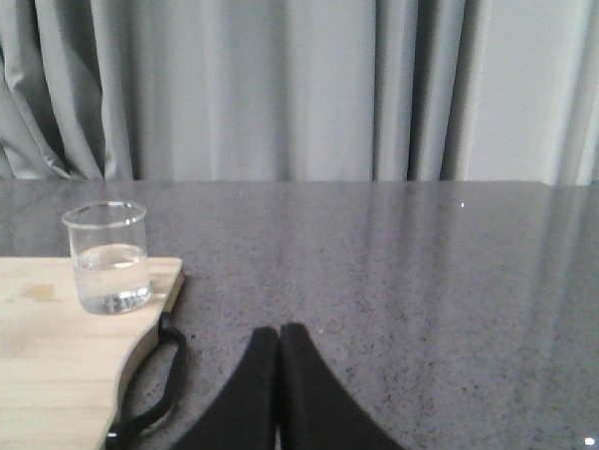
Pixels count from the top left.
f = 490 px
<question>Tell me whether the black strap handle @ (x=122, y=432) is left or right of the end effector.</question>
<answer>Left.</answer>
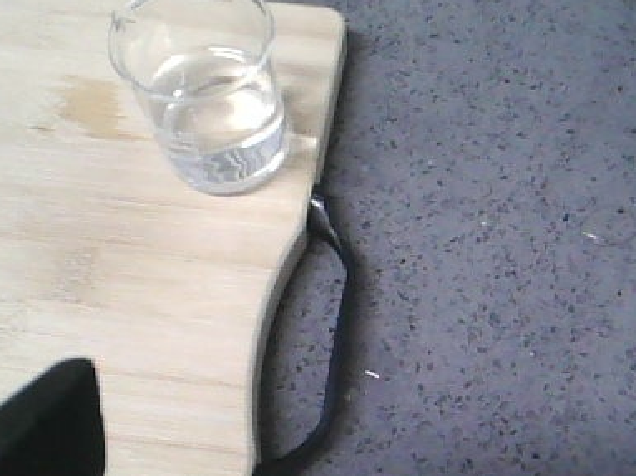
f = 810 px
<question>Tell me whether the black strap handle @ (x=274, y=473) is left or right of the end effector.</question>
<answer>Left.</answer>
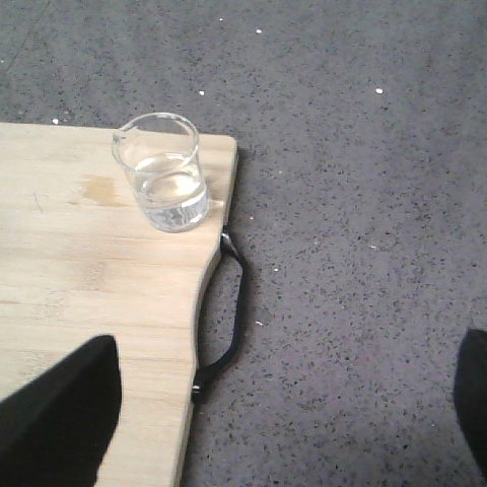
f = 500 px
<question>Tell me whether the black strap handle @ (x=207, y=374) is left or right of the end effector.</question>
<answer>Left.</answer>
